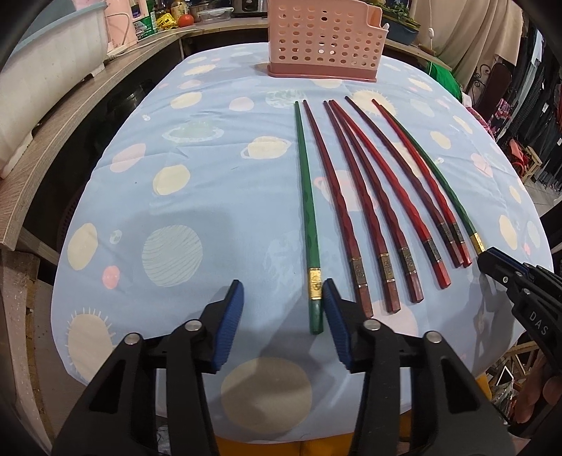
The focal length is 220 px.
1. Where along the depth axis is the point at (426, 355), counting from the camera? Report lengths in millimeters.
54
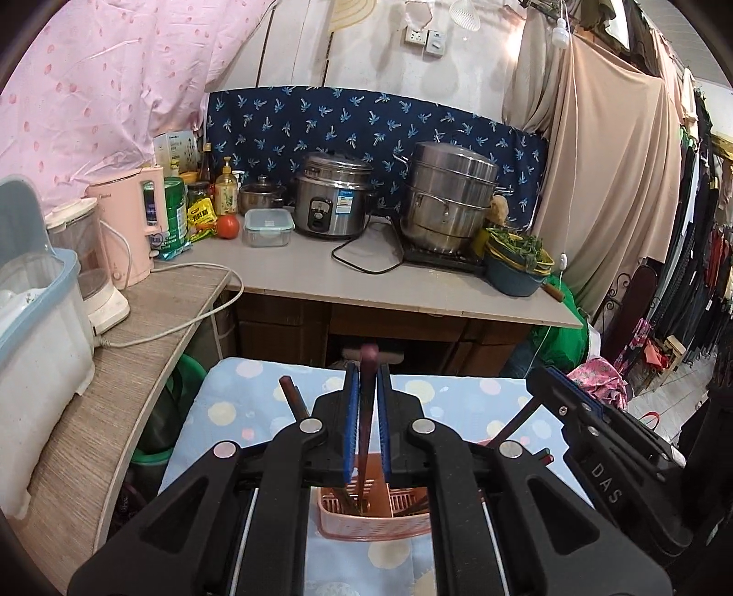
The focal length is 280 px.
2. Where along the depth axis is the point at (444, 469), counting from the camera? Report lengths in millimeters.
58
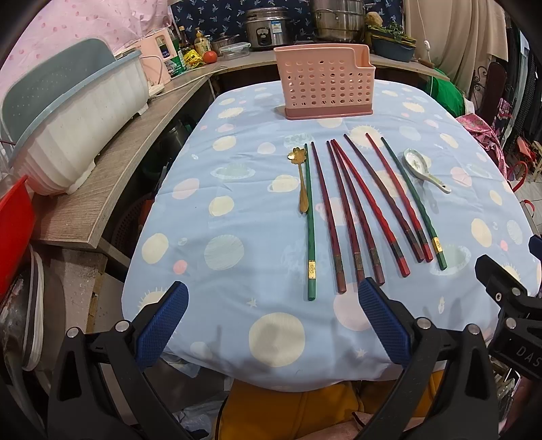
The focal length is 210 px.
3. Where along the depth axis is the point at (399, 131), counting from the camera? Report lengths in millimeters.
313
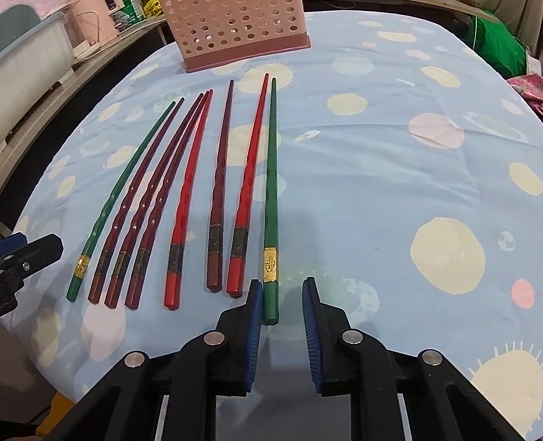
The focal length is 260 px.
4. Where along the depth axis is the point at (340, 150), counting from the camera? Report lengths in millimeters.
176
